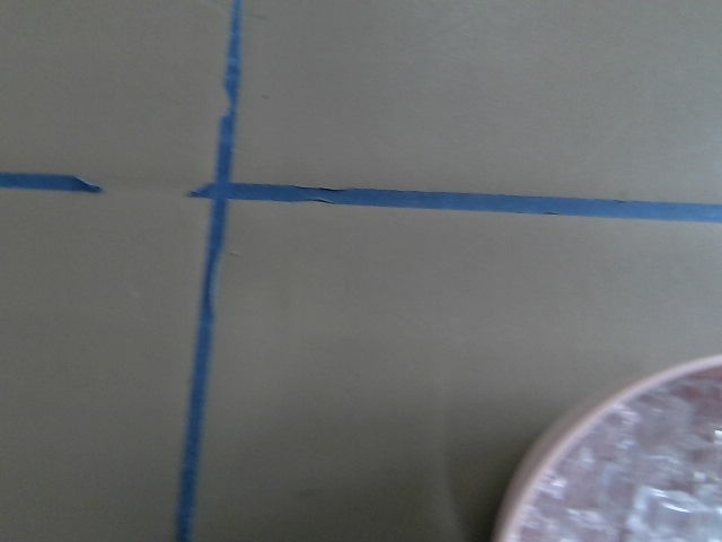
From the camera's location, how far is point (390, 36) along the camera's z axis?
310mm

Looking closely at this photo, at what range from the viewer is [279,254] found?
308 mm

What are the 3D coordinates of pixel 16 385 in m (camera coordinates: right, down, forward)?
(-0.210, 0.070, 0.315)

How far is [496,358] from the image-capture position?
0.30 meters

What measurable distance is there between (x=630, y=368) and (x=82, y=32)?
0.38m

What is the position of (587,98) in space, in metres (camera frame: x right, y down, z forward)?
(0.129, -0.098, 0.300)

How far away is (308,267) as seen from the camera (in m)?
0.31

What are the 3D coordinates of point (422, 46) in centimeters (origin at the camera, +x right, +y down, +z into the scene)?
(3.6, -13.2, 30.9)

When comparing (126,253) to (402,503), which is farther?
(126,253)

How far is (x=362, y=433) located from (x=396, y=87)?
202 mm

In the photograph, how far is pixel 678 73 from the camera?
0.974 ft

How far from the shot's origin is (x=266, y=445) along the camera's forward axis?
11.89 inches

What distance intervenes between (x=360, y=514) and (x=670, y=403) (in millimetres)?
172

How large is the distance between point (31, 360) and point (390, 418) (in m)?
0.22

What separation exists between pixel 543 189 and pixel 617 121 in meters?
0.06

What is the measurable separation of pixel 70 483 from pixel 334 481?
15.8 centimetres

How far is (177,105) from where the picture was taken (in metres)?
0.32

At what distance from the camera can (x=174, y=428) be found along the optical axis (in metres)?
0.31

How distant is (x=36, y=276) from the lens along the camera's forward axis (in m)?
0.32
